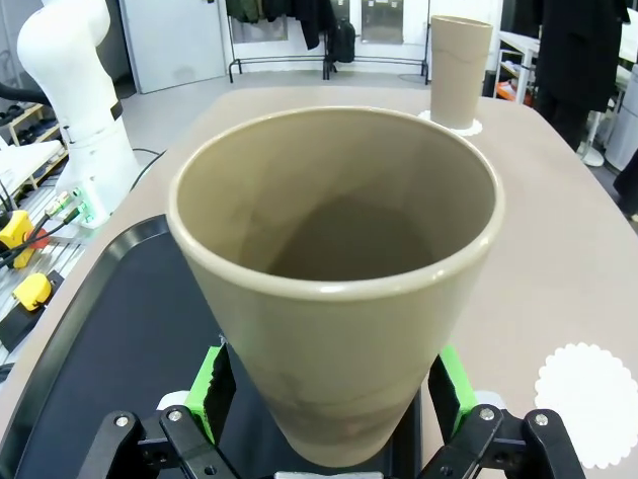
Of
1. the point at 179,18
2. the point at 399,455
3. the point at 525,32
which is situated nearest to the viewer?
the point at 399,455

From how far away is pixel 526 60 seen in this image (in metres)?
2.05

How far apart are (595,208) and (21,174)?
1085 millimetres

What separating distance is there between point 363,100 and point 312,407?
55.6 centimetres

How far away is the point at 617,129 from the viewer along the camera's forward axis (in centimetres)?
199.3

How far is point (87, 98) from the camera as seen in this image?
0.46m

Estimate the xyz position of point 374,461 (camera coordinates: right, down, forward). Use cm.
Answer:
(2.9, 11.9, 17.1)

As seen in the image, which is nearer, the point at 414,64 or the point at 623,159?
the point at 623,159

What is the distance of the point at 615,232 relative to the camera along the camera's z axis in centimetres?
30.7

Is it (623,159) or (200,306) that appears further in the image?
(623,159)

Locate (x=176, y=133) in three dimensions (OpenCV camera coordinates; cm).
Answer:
(-109.8, -82.6, 261.7)

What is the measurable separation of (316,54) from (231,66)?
907 millimetres

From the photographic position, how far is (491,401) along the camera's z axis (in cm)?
9.7

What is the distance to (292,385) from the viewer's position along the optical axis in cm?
8.4

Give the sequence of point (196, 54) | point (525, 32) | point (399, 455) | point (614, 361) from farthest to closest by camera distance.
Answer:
point (196, 54)
point (525, 32)
point (614, 361)
point (399, 455)

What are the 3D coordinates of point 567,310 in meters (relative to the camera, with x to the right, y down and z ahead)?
(0.196, 0.055, 0.240)

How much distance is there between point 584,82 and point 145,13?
3.84 metres

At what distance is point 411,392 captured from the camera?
0.333 feet

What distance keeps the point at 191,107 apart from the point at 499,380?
10.983 feet

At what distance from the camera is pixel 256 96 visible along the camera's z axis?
0.61 m

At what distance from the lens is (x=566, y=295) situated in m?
0.25

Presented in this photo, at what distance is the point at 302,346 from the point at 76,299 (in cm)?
27.4
